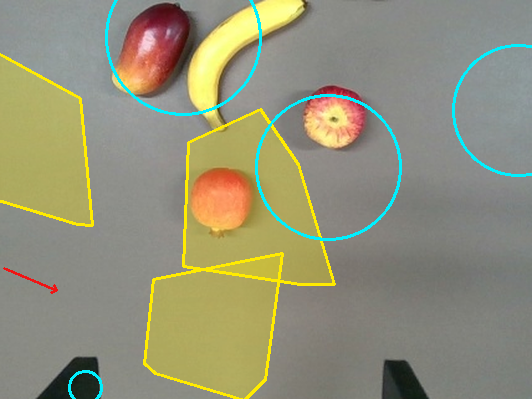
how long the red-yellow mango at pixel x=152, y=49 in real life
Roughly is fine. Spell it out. twelve centimetres
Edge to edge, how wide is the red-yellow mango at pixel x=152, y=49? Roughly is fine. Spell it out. seven centimetres
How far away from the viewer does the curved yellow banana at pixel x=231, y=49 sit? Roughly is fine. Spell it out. fifty-eight centimetres
